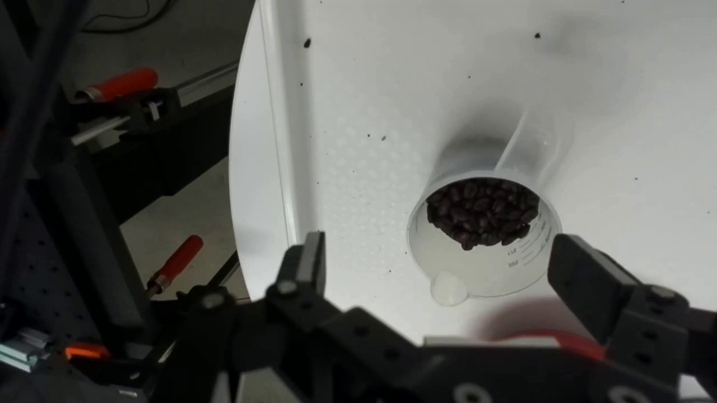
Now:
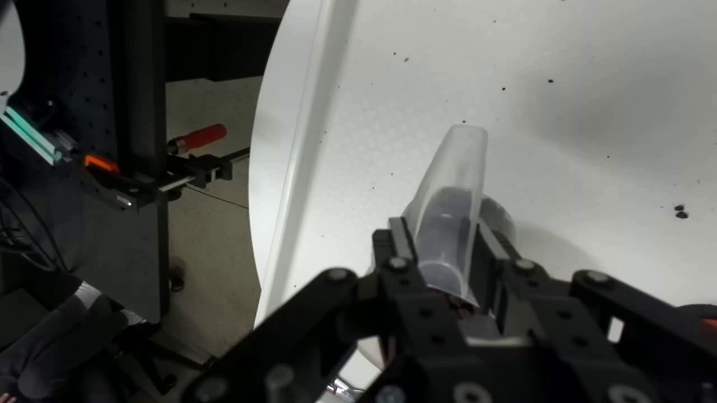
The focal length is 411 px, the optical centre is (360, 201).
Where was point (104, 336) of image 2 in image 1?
out of view
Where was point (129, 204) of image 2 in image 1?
[135, 394]
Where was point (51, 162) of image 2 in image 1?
[28, 369]
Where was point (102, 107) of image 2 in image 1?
[65, 295]
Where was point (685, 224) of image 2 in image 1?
out of view
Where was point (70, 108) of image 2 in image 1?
[28, 304]
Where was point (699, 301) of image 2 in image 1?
out of view
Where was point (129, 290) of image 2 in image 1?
out of view
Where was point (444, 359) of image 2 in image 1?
on the gripper
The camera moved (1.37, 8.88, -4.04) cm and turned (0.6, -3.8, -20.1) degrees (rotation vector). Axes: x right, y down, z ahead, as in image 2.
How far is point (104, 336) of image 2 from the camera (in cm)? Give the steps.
Same point in image 1: out of view, so can't triangulate
Depth ≈ 159.3 cm
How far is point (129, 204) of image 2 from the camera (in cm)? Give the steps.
Same point in image 1: (135, 394)
Lens distortion: small
Without the rotation = (135, 394) rotated by (-0.6, 3.8, 20.1) degrees = (117, 310)
Shift in y = 310 - 204 = 106 px
Pixels from centre = 310 - 201 = 109 px
Depth = (focal length * move down - pixels from centre * move ahead) / shift = (411 * 8.88 - 109 * (-4.04)) / 106 = (3649.68 - (-440.36)) / 106 = 4090.04 / 106 = 38.6 cm
